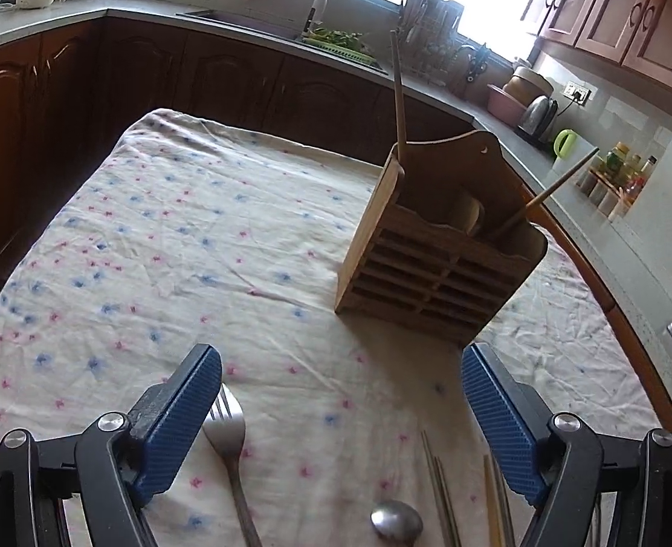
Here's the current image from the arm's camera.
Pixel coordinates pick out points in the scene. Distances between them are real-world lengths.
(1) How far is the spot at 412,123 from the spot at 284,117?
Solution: 0.459 m
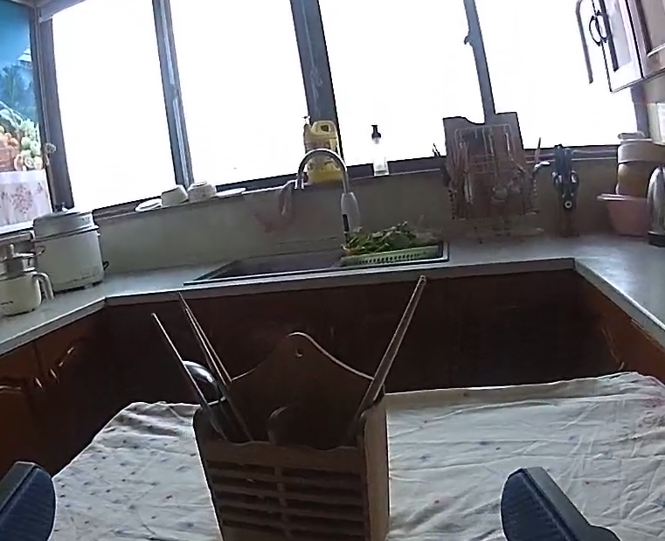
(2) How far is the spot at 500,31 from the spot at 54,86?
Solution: 2.082 m
